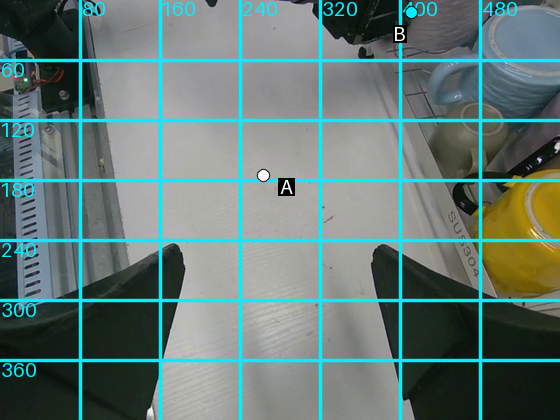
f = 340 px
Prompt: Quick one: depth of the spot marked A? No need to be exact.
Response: about 42 centimeters

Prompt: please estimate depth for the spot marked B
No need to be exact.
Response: about 33 centimeters

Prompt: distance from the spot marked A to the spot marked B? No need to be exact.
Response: about 23 centimeters

